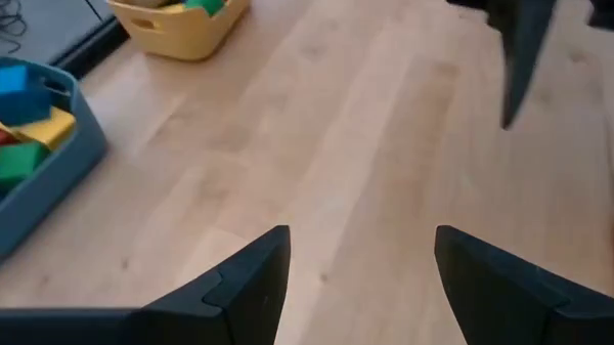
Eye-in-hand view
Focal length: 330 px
> Plotting raw top-origin pixel (x, y) centers on a standard y-up chart, which point sits nearer the chart's top, the blue block seen at column 26, row 103 or the green block seen at column 22, row 157?
The green block
> Coming at the green block seen at column 22, row 157 from the side opposite the gripper: is that from the left or right in the image?
Left
